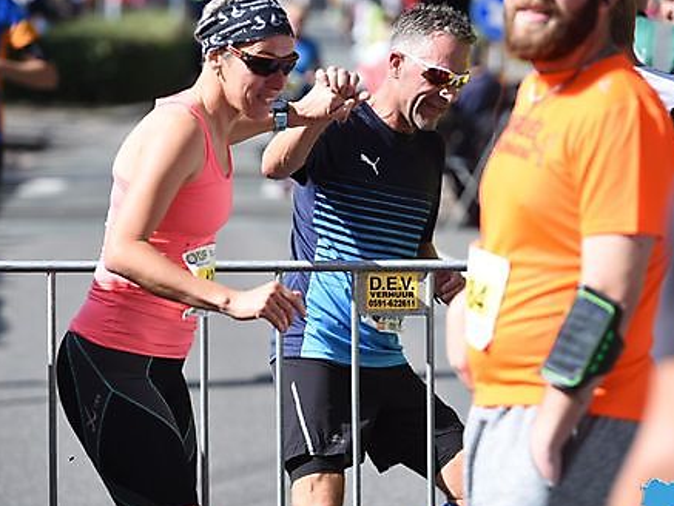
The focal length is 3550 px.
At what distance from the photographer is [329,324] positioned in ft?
31.1

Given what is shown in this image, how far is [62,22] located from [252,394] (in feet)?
175

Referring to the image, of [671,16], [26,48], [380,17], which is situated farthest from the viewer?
[380,17]

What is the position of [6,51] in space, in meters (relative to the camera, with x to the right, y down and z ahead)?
(-1.72, -1.05, 18.46)

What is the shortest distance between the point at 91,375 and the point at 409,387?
1.48m

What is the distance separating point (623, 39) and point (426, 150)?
1.53m

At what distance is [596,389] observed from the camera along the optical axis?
248 inches

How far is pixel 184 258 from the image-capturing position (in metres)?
8.38

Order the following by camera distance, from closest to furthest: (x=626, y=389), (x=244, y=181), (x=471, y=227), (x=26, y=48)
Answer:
(x=626, y=389) → (x=26, y=48) → (x=471, y=227) → (x=244, y=181)

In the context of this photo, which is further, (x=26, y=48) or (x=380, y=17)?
(x=380, y=17)

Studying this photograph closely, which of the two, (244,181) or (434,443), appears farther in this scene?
(244,181)

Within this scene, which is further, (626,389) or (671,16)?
(671,16)

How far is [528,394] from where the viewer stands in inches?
254

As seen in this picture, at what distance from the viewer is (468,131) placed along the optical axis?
29417 millimetres

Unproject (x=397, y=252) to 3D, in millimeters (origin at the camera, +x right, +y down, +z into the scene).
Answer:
(163, -2, 9611)

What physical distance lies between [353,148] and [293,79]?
69.7 ft

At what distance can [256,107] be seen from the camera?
28.2 feet

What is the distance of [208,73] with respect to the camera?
28.2ft

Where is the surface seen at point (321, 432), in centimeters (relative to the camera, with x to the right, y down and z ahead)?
(-4, 48, 945)

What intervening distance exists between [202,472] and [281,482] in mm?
262

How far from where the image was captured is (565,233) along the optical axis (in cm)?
634

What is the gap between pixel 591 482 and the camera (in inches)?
249

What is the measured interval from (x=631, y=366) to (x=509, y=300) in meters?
0.26
